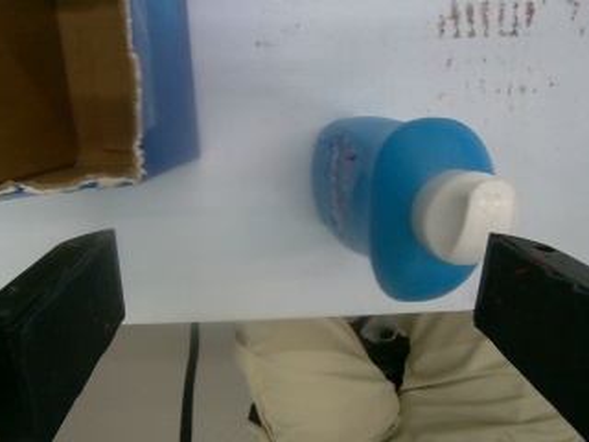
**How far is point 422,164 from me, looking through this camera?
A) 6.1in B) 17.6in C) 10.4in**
A

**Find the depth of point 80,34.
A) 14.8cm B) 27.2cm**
B

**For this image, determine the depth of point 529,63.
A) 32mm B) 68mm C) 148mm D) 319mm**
D

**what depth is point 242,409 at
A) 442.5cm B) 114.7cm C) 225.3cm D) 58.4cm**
B

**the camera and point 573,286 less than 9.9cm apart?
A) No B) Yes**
B

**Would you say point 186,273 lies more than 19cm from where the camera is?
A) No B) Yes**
B

